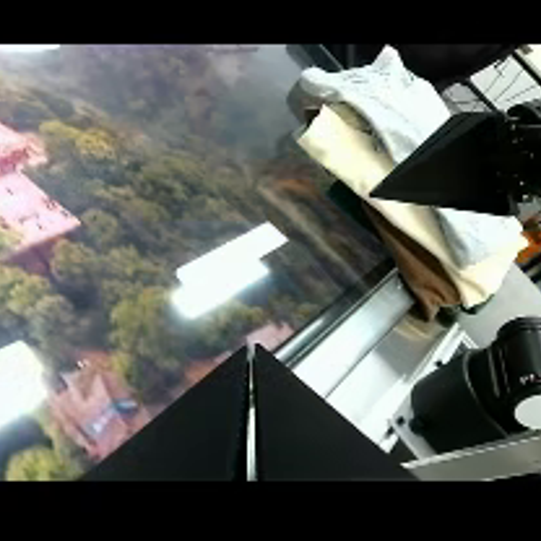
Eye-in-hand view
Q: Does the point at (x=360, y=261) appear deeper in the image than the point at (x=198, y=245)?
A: yes
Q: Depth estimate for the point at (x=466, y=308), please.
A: Roughly 83.1 centimeters.
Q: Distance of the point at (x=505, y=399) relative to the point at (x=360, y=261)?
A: Close to 28.5 centimeters.
